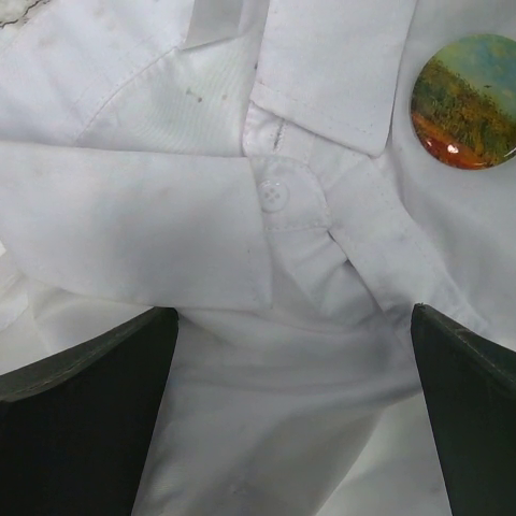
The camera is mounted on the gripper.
Q: Turned a quarter turn counterclockwise, would the top button at (x=273, y=195) sit above the brooch at (x=478, y=99) in the picture?
A: No
Q: Suppose the photo is turned upside down. Does the top button at (x=273, y=195) end up nearer the top than the brooch at (x=478, y=99)?
A: Yes
Q: An arrow in the image starts at the top button at (x=273, y=195) and ends at the brooch at (x=478, y=99). Ignoring vertical movement, which way does it point, left or right?
A: Right
Q: With scissors working up from the picture's bottom, which of the brooch at (x=478, y=99) or the top button at (x=273, y=195) do they reach first?
A: The top button
